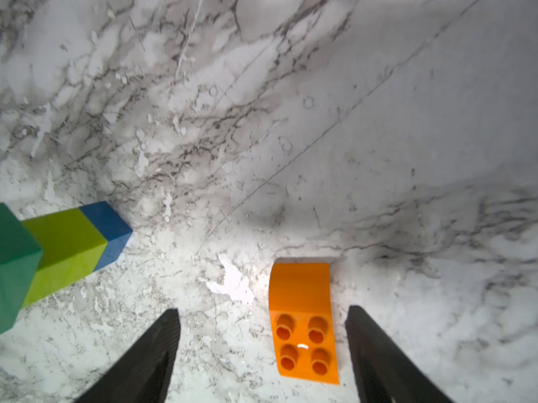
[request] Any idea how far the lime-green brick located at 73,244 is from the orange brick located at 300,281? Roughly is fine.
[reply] ~13 centimeters
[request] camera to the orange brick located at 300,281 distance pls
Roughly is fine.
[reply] Somewhere near 12 centimeters.
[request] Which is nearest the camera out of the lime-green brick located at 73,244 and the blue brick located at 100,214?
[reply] It's the lime-green brick.
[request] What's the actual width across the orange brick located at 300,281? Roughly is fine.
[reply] About 3 centimeters across.
